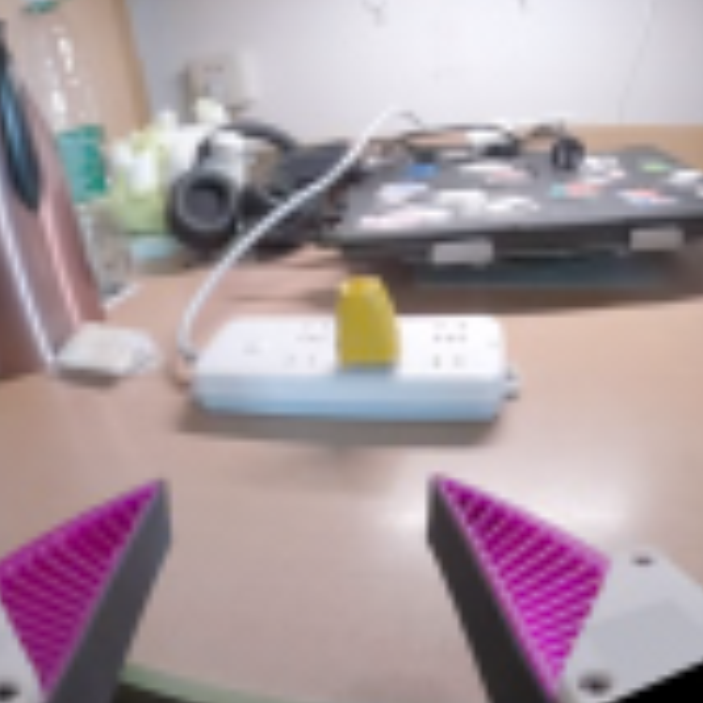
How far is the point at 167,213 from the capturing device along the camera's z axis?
55.0 cm

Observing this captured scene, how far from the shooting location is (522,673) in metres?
0.08

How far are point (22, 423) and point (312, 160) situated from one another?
0.42 metres

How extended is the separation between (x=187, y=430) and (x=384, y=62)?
2.184 ft

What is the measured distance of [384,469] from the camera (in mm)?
286

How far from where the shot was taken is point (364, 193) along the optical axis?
510 millimetres

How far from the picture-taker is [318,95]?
0.81 metres

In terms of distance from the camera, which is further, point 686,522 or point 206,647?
point 686,522

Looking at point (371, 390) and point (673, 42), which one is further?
point (673, 42)

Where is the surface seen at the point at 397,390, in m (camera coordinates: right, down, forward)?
(0.025, 0.021, 0.307)

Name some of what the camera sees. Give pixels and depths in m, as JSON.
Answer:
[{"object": "white power strip", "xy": [344, 377], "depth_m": 0.311}, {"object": "wooden desk", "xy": [666, 423], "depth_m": 0.280}, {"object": "yellow charger plug", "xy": [371, 318], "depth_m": 0.294}, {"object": "laptop", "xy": [535, 200], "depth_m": 0.438}]

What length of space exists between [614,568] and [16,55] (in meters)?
0.59

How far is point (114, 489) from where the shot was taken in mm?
283

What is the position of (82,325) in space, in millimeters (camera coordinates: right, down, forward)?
(-215, -17, 426)

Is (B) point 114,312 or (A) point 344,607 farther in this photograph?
(B) point 114,312

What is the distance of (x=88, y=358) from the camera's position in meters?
0.39

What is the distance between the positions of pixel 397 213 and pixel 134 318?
0.24 meters

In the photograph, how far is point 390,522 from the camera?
25.4 centimetres
